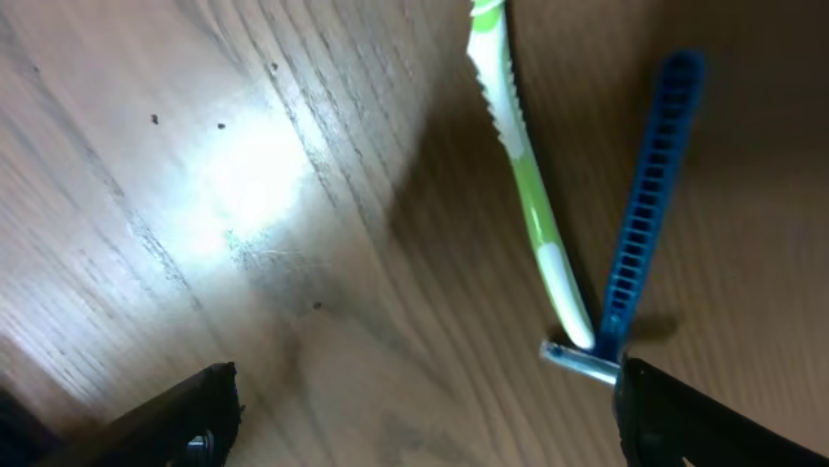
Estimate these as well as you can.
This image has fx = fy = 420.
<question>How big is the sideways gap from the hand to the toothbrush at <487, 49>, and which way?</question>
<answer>21 mm to the right</answer>
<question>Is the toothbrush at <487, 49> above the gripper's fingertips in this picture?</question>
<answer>yes</answer>
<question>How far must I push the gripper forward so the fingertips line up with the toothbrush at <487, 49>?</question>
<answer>~62 mm</answer>
